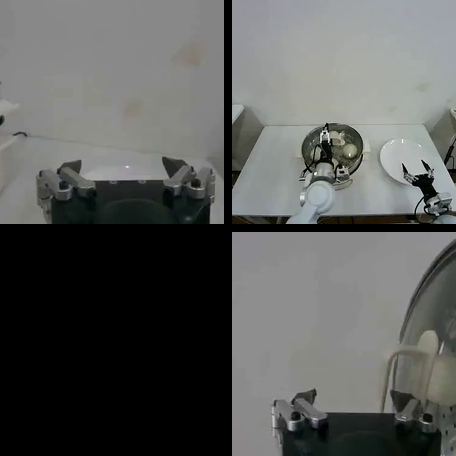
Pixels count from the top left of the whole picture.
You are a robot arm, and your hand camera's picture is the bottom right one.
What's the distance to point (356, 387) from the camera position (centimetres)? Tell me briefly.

The camera is separated from point (356, 387) by 56.7 cm.

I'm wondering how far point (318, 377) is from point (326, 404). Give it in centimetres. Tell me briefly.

The 3D distance between point (326, 404) and point (318, 377) comes to 8.1 cm.

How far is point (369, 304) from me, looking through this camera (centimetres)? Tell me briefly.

Point (369, 304) sits 53.7 cm from the camera.

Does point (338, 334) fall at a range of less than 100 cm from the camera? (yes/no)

Yes.

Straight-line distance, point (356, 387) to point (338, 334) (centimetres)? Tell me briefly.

Between point (356, 387) and point (338, 334), the distance is 15.8 cm.

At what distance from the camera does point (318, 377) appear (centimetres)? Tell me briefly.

The distance from the camera to point (318, 377) is 55.8 cm.

